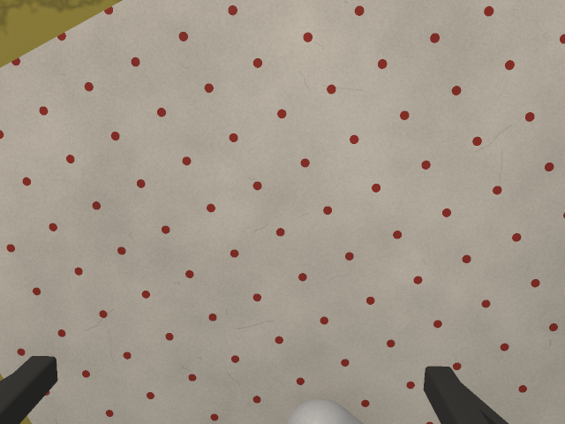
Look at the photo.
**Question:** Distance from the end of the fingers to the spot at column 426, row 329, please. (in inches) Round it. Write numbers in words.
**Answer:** Three inches.

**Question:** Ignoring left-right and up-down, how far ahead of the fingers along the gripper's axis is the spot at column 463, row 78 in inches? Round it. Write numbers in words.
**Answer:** Two inches.

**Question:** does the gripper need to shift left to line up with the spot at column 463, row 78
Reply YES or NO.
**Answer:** NO.

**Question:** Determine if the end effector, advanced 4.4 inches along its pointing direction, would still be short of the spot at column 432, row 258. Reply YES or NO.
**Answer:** NO.

